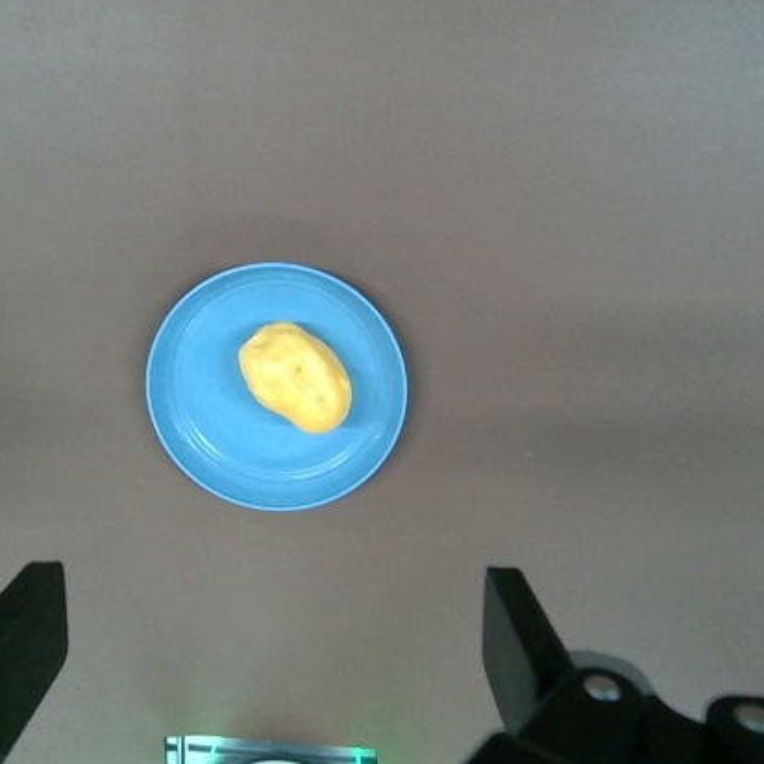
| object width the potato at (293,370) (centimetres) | 6.1 |
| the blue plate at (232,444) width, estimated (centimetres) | 19.8 |
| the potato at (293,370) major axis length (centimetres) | 8.8 |
